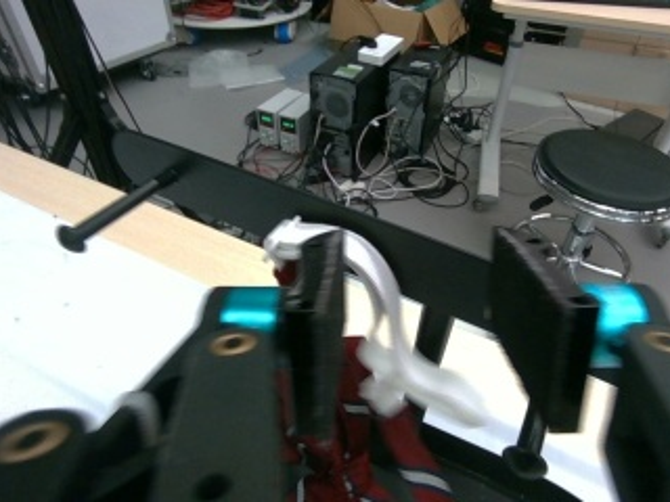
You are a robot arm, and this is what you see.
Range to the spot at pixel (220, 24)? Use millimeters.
about 2394 millimeters

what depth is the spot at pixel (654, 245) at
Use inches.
about 54 inches

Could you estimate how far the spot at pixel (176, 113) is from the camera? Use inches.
about 77 inches

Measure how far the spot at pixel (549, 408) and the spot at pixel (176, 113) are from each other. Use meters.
about 2.10 meters

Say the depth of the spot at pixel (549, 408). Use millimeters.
about 76 millimeters

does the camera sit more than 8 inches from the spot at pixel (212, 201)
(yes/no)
no

